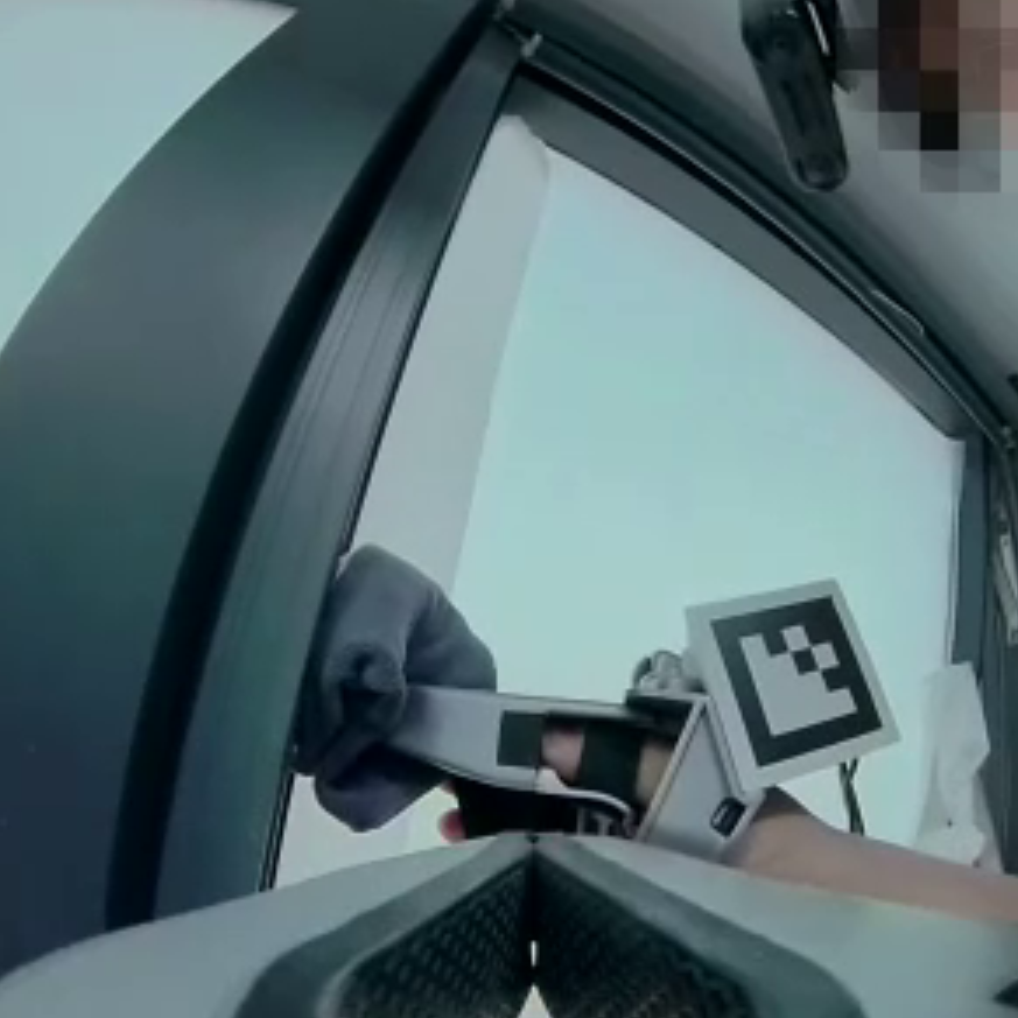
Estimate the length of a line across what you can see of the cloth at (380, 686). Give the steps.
Physical span ≈ 9.5 cm
Endpoints: (315, 794), (439, 591)
Span in the image = √((439 - 315)² + (794 - 591)²) = 238 px
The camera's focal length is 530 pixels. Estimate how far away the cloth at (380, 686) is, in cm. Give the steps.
Depth = focal length × physical span / span in the image = 530 × 9.5 / 238 = 21.2 cm
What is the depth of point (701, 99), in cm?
33.7
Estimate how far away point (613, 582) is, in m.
0.402
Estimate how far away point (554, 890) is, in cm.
9.4
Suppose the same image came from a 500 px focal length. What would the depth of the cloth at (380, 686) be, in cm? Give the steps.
Depth = focal length × physical span / span in the image = 500 × 9.5 / 238 = 20.0 cm
